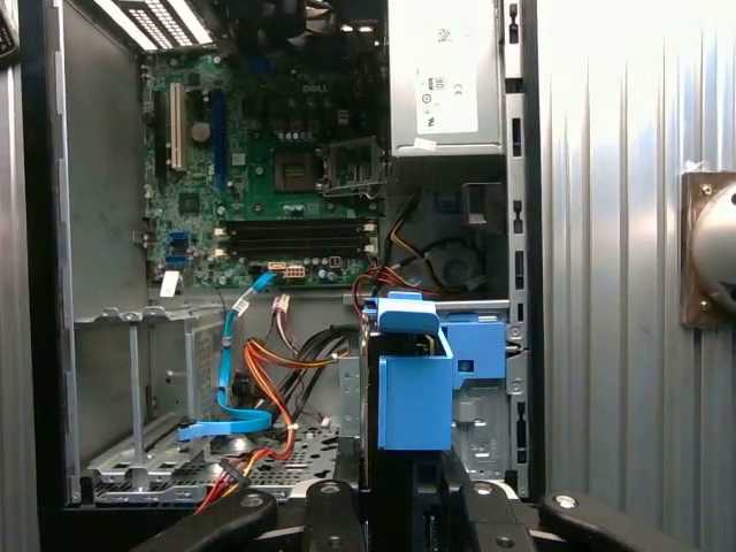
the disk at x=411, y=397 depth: 0.117 metres.
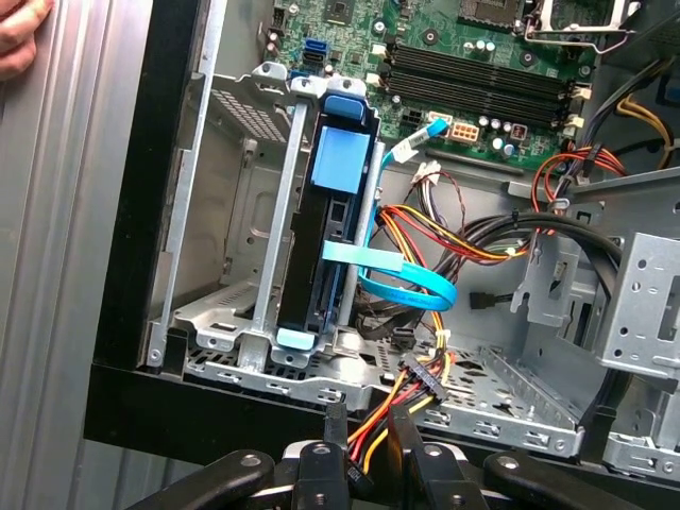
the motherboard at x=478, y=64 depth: 0.308 metres.
